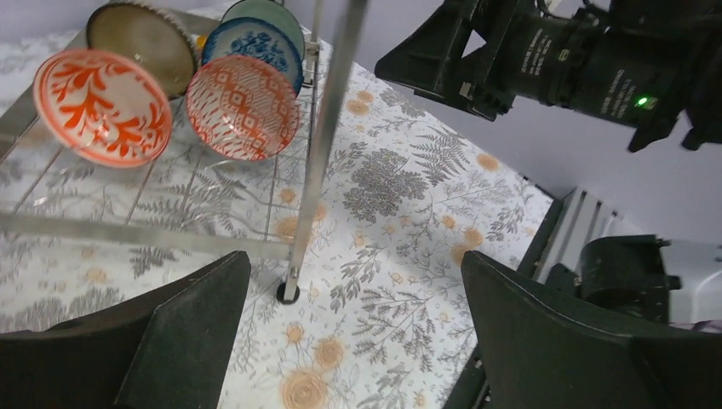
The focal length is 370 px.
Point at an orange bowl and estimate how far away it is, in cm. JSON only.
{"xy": [101, 101], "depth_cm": 37.7}
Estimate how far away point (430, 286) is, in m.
0.432
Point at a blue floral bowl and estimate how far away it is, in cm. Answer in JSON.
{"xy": [249, 37], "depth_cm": 43.1}
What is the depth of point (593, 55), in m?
0.230
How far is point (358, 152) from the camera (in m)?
0.544
